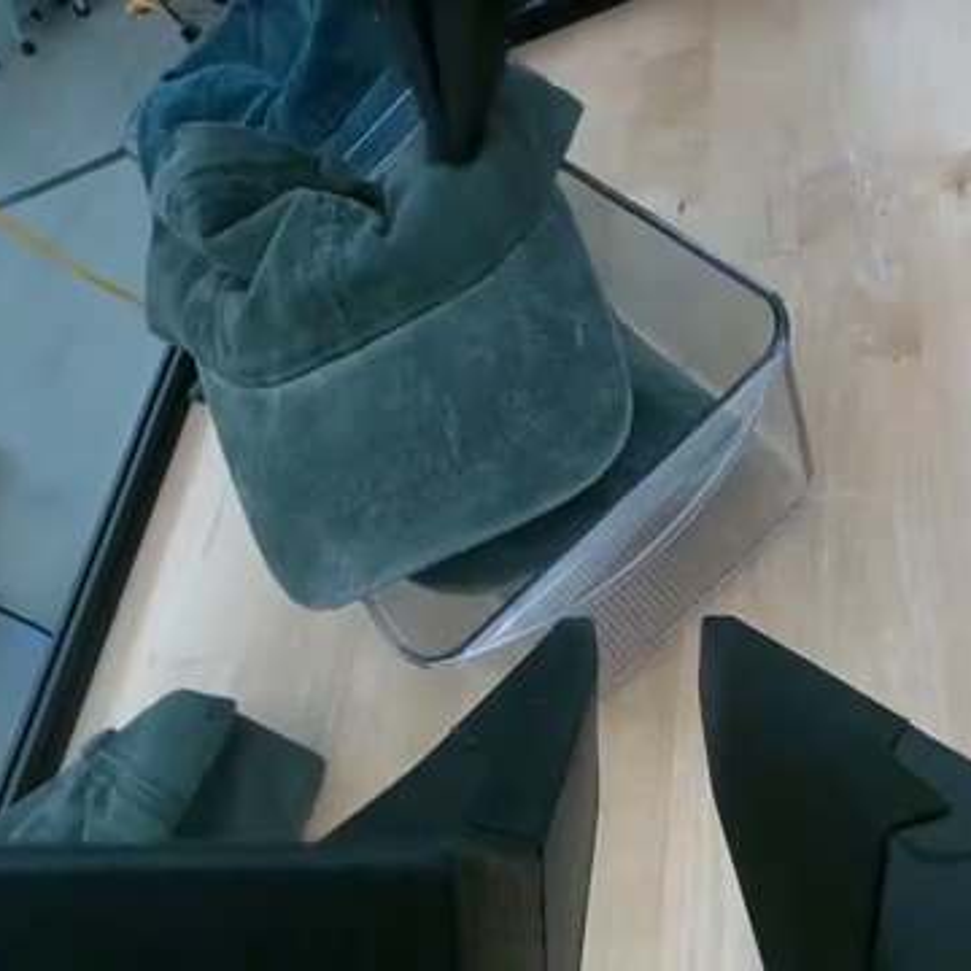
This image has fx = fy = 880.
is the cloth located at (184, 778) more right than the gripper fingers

no

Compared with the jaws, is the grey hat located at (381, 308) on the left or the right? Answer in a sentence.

For the grey hat located at (381, 308), it's left.

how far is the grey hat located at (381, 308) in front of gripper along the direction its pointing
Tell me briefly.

Approximately 0.129 meters.

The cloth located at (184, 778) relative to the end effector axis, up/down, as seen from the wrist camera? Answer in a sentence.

It's 0.165 meters down.

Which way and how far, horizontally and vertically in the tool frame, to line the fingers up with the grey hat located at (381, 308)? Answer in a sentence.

Shift 0.055 meters left and 0.024 meters up.

